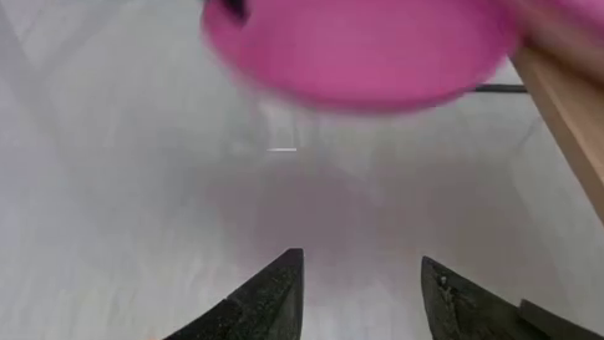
How much distance separates the camera from the point at [113, 158]?
about 13.5 inches
How far is the point at [10, 65] from me, looking through this camera?
about 15.5 inches
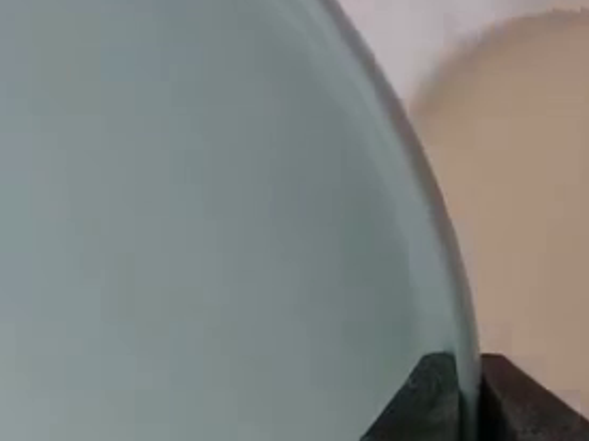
How much distance separates the camera from the point at [575, 394]?
about 13.0 inches
How far is the point at [429, 401] from me, looking through this camera?
about 3.2 inches
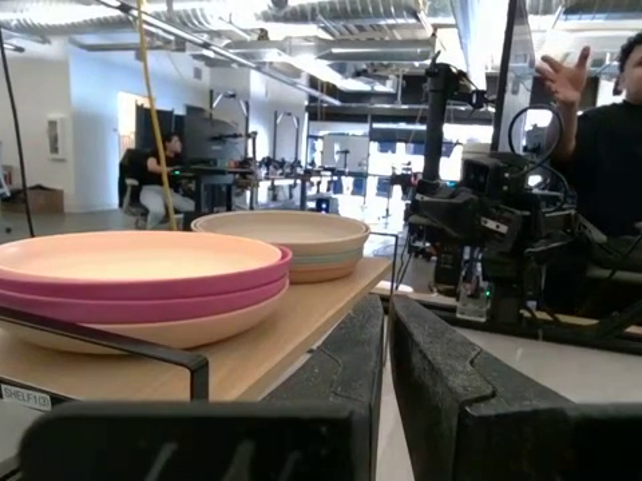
How much distance separates the camera from the point at [566, 201]?
about 30.2 inches
How far is the point at [541, 254] from me, looking through this camera?
about 27.0 inches
